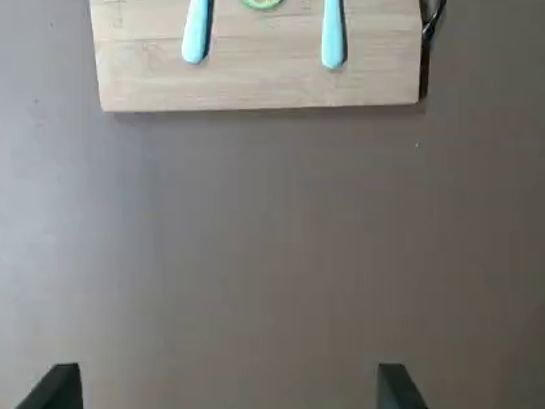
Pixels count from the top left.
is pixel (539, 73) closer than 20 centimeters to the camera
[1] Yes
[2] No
[2]

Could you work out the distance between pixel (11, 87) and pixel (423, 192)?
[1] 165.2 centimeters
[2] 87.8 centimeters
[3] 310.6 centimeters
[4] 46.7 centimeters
[4]

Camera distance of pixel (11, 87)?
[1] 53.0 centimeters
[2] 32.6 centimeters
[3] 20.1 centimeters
[1]

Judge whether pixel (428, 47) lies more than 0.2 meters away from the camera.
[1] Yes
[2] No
[1]

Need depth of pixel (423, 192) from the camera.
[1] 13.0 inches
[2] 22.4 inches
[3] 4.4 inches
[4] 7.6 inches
[2]

